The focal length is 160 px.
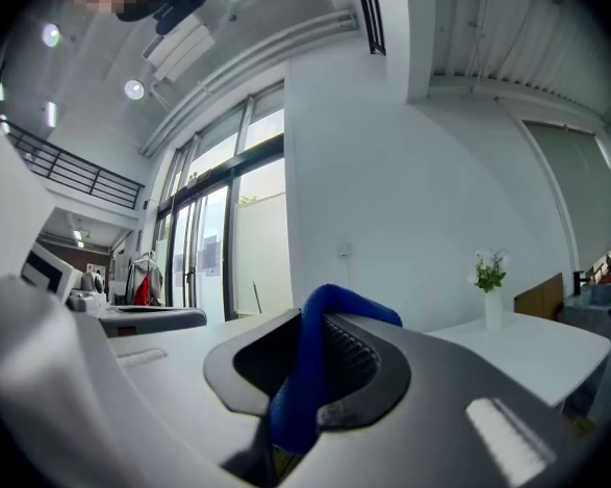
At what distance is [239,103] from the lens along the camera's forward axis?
2385mm

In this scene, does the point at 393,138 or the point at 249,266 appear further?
the point at 249,266

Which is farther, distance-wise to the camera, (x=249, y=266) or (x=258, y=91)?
(x=258, y=91)

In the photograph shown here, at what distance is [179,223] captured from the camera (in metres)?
2.342

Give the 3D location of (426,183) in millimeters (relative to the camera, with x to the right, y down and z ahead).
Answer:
(737, -361, 778)

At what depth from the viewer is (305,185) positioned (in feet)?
3.649

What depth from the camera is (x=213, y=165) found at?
90.94 inches

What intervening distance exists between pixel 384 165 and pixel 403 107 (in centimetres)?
62.0

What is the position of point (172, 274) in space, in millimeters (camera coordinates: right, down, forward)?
(-2242, 537, 2231)

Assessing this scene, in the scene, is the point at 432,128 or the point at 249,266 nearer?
the point at 432,128

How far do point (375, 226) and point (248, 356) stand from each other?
3.085ft

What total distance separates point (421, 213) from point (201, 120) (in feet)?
14.223

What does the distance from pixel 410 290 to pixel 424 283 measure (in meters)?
0.085

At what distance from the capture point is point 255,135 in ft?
6.666

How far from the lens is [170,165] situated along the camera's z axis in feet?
10.192

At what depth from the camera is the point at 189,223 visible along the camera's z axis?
7.008 ft

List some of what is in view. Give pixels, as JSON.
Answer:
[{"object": "cloth", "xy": [305, 381]}]

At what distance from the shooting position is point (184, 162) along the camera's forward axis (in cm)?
267.1
